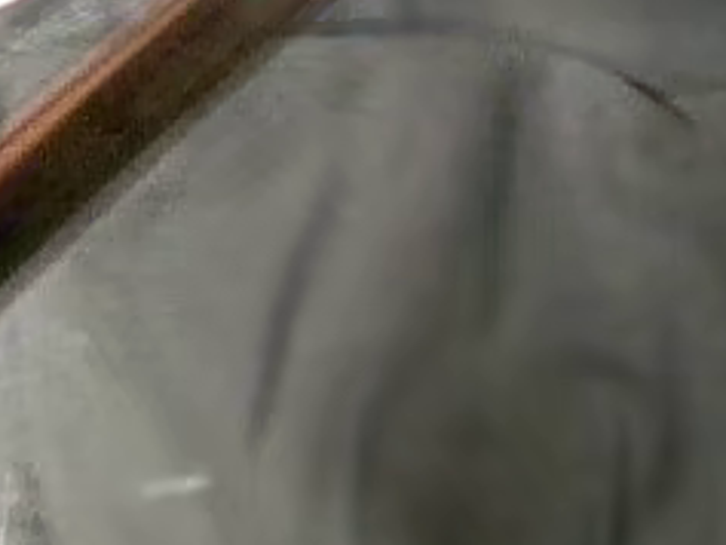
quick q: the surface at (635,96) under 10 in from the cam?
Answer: yes
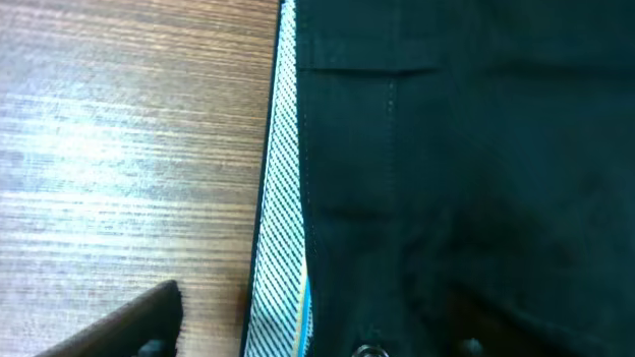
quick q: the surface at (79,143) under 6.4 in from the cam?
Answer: yes
